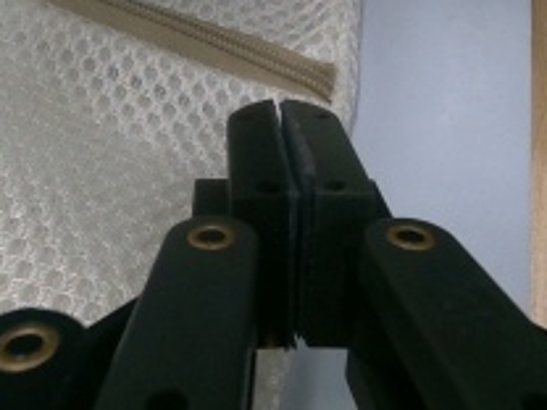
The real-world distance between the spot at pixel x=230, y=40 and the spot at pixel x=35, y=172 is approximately 47 mm.
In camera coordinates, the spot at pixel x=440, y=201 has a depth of 121 mm.
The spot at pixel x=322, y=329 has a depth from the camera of 82 mm.
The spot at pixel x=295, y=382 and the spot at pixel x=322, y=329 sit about 17 mm from each other.
